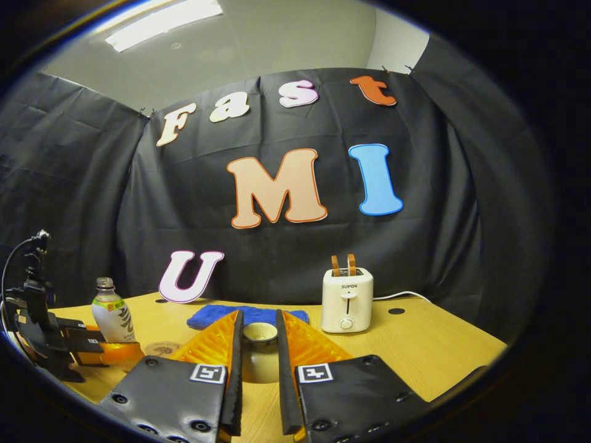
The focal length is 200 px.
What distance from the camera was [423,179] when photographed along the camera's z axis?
638 millimetres

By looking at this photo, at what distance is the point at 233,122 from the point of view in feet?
2.912

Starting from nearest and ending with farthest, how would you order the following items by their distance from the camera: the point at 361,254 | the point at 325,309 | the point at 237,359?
the point at 237,359 → the point at 325,309 → the point at 361,254

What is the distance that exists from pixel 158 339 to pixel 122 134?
61.10 inches

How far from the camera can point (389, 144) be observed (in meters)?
0.715

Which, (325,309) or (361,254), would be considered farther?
(361,254)

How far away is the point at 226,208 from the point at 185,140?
592 millimetres

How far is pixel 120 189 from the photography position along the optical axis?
2.838 ft

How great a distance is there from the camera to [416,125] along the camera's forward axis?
27.53 inches

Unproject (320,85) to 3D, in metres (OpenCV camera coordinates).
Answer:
(0.179, -0.850, 0.857)

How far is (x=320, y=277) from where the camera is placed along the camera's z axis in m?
0.694

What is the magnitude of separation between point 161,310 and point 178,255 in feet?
1.067

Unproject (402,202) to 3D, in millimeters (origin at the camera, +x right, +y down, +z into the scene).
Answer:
(392, -77, 651)

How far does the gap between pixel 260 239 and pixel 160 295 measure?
601mm

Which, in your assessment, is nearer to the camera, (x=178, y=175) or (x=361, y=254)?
(x=361, y=254)

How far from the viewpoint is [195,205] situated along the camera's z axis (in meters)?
0.827

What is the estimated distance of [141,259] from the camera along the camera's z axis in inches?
32.16

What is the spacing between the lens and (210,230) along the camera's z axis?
2.605 ft

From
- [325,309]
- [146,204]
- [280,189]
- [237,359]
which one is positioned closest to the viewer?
[237,359]

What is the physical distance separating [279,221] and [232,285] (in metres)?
0.367

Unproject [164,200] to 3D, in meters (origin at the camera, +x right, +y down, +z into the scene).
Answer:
(-0.670, -0.131, 0.866)

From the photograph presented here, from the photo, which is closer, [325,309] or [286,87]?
[325,309]

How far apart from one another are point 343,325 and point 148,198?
114.6 centimetres
